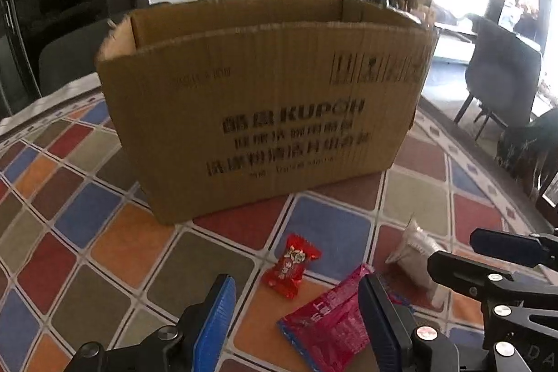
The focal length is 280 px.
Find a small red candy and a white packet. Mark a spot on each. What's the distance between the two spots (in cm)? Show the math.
Small red candy: at (293, 265), depth ≈ 19.2 cm
White packet: at (414, 263), depth ≈ 19.0 cm
Gap across the image ≈ 8.8 cm
Depth gap = 19.2 − 19.0 = 0.2 cm
Distance = √(gap across the image² + depth gap²) = √(8.8² + 0.2²) = 8.8 cm
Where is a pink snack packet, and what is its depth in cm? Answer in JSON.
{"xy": [331, 329], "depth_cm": 16.4}
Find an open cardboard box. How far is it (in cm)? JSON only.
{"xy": [264, 99], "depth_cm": 15.9}
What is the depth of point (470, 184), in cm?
27.8
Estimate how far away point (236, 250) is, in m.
0.213
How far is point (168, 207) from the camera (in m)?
0.201
